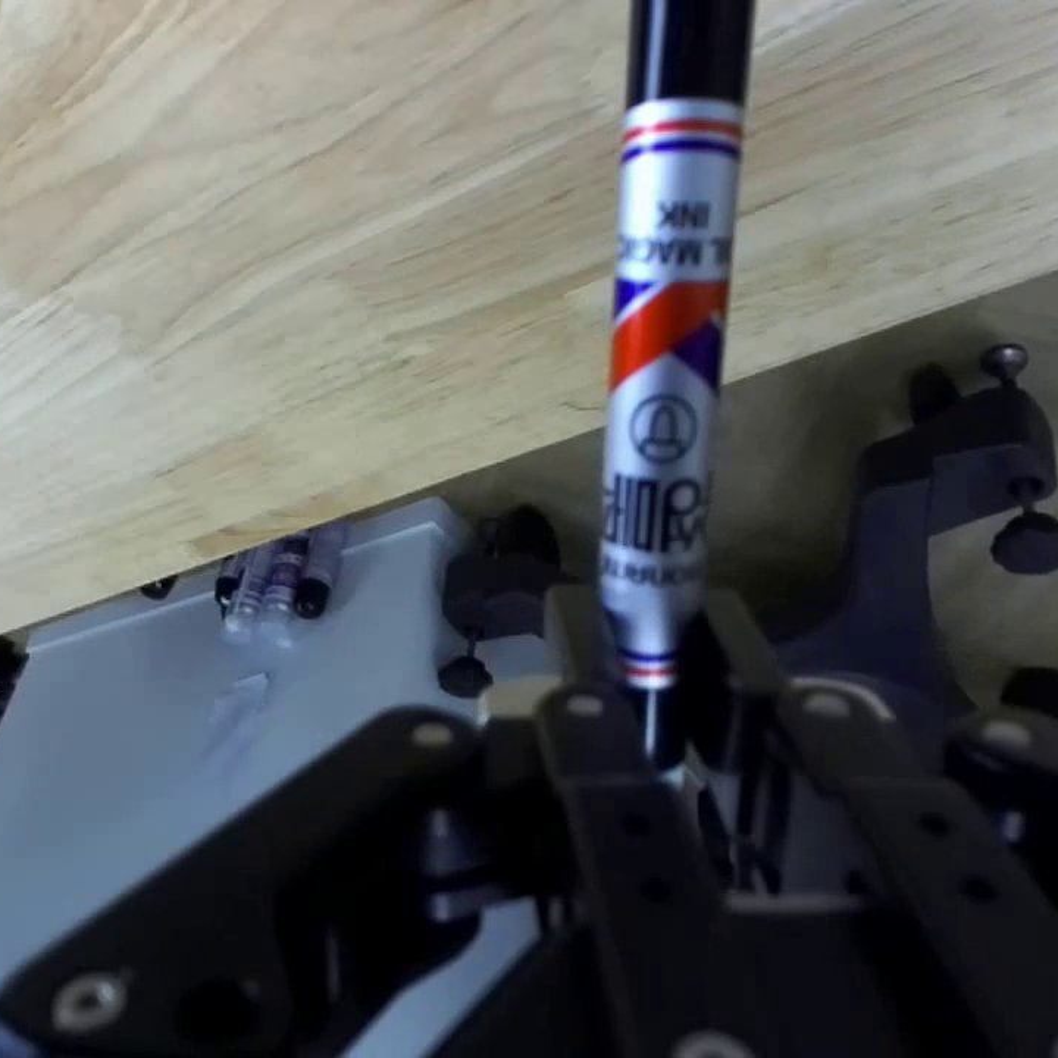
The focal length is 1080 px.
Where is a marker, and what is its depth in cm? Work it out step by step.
Position in the image: (688, 56)
Endpoints: (611, 365), (720, 373)
Size in the image = √((720 − 611)² + (373 − 365)²) = 109 px
Actual size ≈ 1.4 cm
Distance = focal length × actual size / size in the image = 1080 × 1.4 / 109 = 13.9 cm
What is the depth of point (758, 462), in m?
1.51
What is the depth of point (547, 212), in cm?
37.9
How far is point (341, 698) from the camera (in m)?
1.56
